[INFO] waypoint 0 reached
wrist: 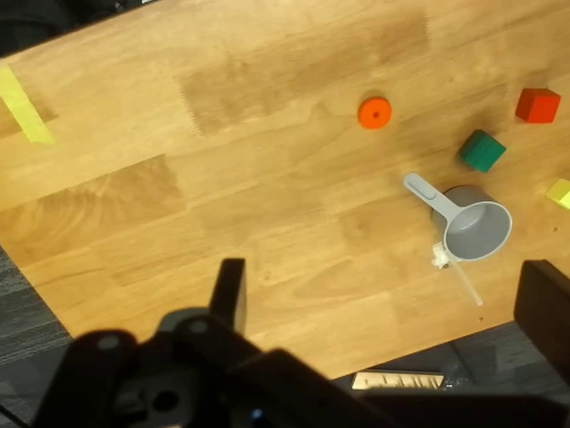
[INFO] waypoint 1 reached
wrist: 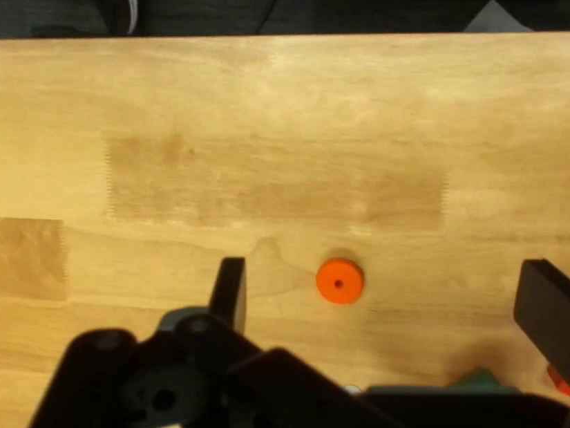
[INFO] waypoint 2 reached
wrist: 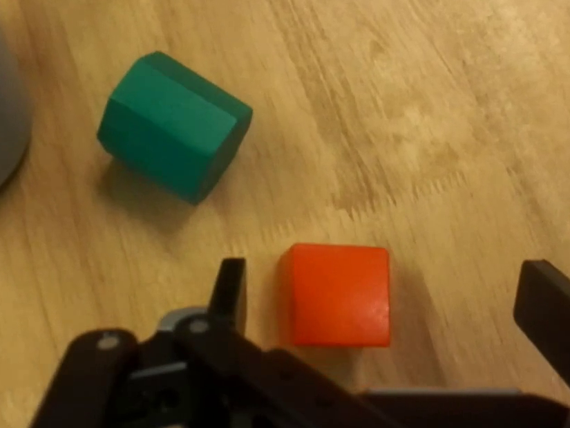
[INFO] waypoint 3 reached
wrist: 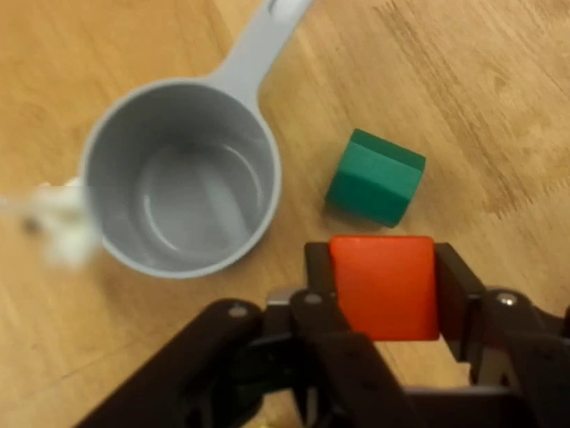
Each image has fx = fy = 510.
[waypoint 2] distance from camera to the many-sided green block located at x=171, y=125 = 16cm
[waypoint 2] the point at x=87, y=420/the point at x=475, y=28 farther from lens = the point at x=475, y=28
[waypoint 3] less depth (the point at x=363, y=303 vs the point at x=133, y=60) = the point at x=363, y=303
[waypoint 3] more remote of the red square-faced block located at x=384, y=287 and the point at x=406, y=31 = the point at x=406, y=31
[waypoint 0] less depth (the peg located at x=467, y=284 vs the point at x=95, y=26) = the point at x=95, y=26
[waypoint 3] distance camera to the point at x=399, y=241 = 16cm
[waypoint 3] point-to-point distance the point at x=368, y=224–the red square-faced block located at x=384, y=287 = 12cm
